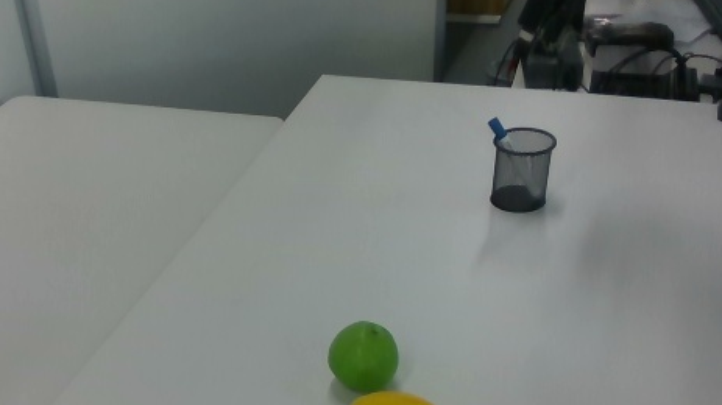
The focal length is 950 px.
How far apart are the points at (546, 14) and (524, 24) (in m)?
0.034
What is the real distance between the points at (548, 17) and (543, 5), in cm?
3.6
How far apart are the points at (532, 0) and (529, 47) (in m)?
0.066
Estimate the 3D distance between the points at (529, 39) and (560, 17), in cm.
10.0
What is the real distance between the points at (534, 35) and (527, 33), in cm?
0.9
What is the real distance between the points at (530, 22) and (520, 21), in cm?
1.4
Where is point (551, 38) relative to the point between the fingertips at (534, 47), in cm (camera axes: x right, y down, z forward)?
3.0, -2.0, 2.5
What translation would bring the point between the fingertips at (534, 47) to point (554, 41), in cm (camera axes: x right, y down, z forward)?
3.4, -1.6, 2.5
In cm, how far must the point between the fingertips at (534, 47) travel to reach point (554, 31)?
4.7
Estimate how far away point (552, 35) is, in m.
1.289
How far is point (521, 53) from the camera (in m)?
1.224
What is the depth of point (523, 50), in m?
1.220
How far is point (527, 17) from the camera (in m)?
1.202
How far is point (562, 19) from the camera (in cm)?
127.3
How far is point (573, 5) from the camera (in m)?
1.240
